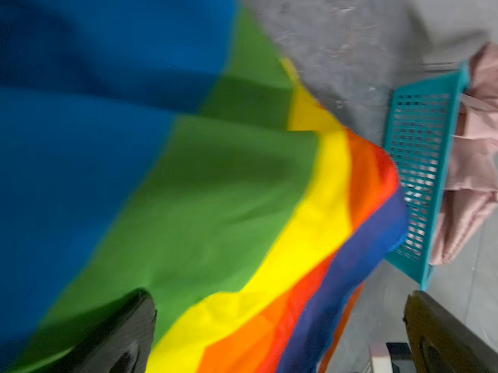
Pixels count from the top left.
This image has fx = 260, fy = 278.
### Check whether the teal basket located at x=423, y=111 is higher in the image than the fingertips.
Yes.

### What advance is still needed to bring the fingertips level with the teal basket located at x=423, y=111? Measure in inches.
Roughly 13.4 in ahead of the tips.

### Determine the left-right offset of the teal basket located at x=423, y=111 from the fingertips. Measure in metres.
For the teal basket located at x=423, y=111: 0.233 m right.

